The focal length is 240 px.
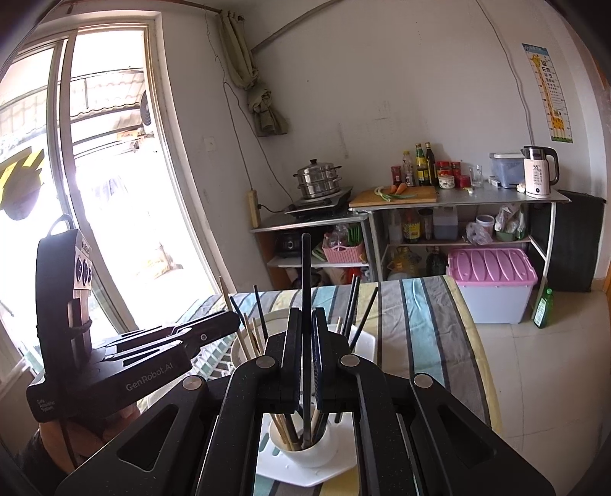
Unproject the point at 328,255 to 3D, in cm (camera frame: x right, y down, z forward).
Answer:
(14.1, -0.6, 131.5)

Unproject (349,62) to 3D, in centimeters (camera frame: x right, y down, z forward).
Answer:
(30.2, -126.6, 112.9)

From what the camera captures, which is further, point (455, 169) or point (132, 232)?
point (132, 232)

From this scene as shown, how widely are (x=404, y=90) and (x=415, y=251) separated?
1043 millimetres

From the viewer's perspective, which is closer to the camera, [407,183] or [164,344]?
[164,344]

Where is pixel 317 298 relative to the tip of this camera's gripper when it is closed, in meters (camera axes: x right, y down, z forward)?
(0.032, 0.063, 0.413)

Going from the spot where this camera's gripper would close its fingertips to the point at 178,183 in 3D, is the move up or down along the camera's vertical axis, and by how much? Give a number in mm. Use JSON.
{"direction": "up", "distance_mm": 435}

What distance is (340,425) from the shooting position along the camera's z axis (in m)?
0.241

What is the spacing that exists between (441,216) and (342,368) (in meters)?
1.406

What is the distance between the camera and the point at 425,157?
117.9cm

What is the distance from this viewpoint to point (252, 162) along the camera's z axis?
1448 millimetres

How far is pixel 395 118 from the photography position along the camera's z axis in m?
1.196

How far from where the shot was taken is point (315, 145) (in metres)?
1.516

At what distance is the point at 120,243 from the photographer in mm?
2092

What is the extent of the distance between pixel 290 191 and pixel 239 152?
0.535m

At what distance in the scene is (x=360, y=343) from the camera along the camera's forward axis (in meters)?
0.369

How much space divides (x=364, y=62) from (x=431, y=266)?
1.414 metres

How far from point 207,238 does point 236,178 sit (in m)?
0.410

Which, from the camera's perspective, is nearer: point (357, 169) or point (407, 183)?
point (407, 183)

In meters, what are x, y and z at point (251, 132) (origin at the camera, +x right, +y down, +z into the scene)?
(-0.360, -0.843, 1.426)

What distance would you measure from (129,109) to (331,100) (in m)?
2.479

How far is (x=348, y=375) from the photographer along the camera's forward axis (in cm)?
7.2

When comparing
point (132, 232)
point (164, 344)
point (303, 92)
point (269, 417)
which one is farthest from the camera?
point (132, 232)

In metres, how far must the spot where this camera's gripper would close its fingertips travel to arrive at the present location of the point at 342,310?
0.368

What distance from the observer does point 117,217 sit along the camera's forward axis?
2.024 metres

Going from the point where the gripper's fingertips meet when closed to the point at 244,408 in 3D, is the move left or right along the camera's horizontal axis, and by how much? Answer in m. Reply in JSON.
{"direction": "left", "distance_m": 0.017}

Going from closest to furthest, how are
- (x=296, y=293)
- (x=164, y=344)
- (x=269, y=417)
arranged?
(x=164, y=344) < (x=269, y=417) < (x=296, y=293)
